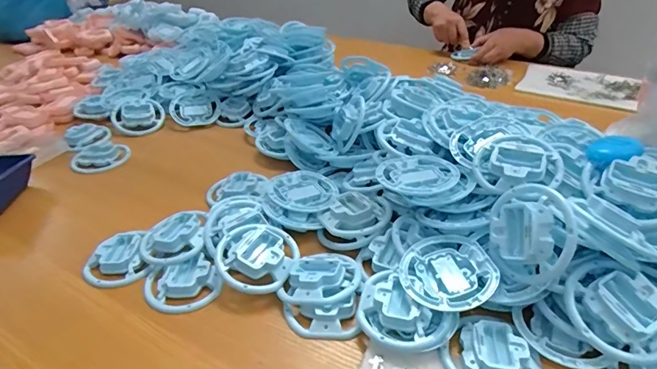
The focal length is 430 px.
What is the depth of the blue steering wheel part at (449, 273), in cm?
48.4
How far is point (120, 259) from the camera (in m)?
0.559
